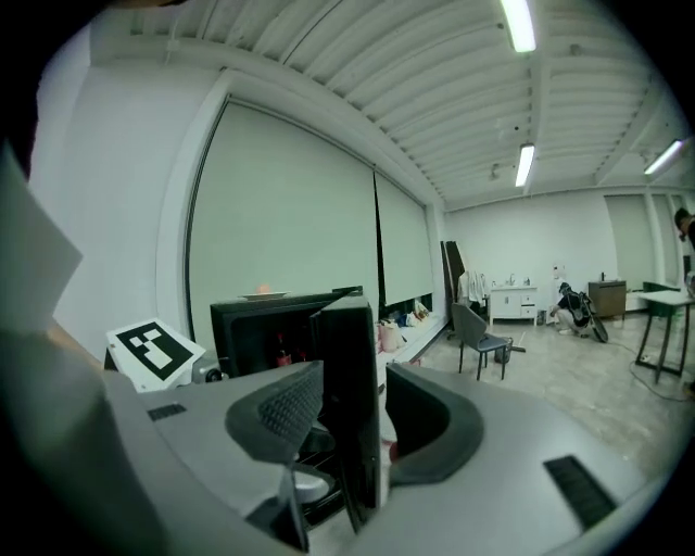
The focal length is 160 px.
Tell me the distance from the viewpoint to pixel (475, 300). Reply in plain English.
Roughly 2.37 m from the viewpoint.
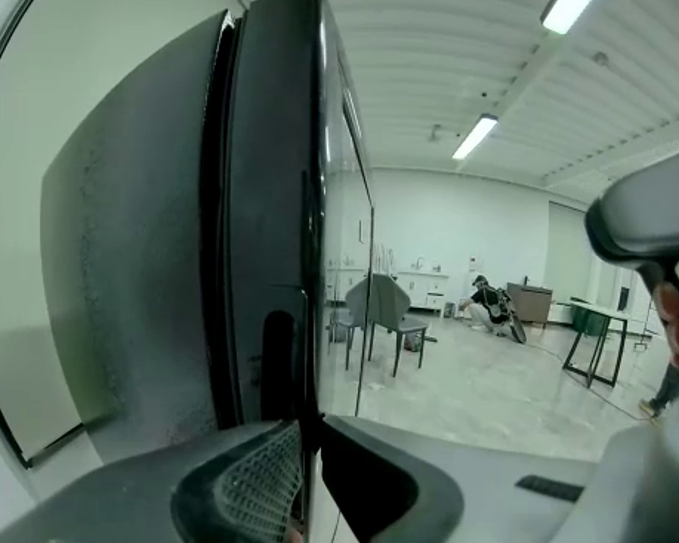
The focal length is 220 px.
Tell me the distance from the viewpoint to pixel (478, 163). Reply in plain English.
Roughly 3.72 m from the viewpoint.
